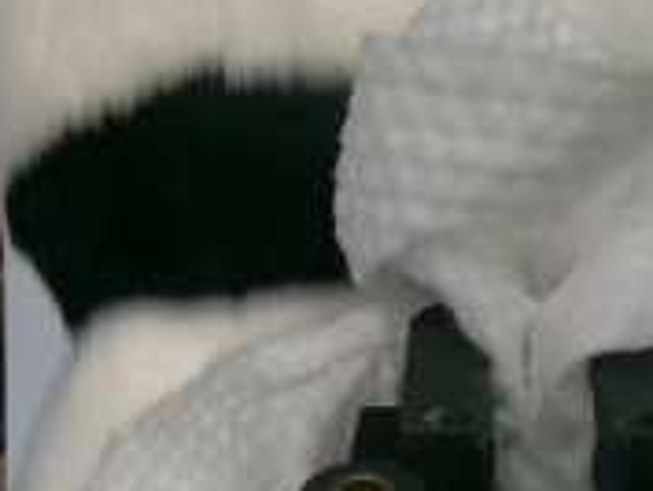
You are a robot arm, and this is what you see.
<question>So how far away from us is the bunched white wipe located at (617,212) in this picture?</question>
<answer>0.088 m</answer>
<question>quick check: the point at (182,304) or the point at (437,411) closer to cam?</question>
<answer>the point at (437,411)</answer>
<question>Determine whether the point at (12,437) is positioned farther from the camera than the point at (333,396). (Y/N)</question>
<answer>Y</answer>
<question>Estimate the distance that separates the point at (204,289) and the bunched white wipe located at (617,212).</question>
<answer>0.052 m</answer>
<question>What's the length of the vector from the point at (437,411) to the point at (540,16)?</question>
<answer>0.041 m</answer>
